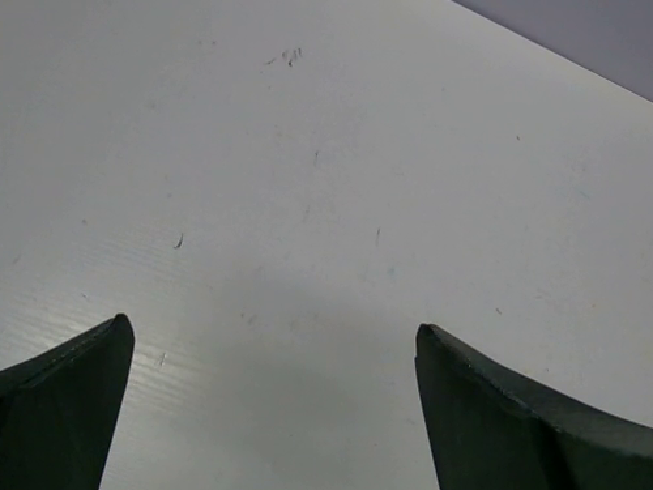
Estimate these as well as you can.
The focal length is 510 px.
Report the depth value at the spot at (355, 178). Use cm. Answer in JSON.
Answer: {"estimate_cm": 45.5}
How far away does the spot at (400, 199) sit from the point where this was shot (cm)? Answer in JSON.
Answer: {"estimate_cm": 46.2}
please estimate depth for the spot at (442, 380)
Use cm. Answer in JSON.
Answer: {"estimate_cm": 12.3}
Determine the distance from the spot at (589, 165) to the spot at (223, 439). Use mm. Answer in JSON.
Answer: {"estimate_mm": 464}
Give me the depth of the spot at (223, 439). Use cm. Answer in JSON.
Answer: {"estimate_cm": 33.9}
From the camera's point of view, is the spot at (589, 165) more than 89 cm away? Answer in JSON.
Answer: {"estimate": false}
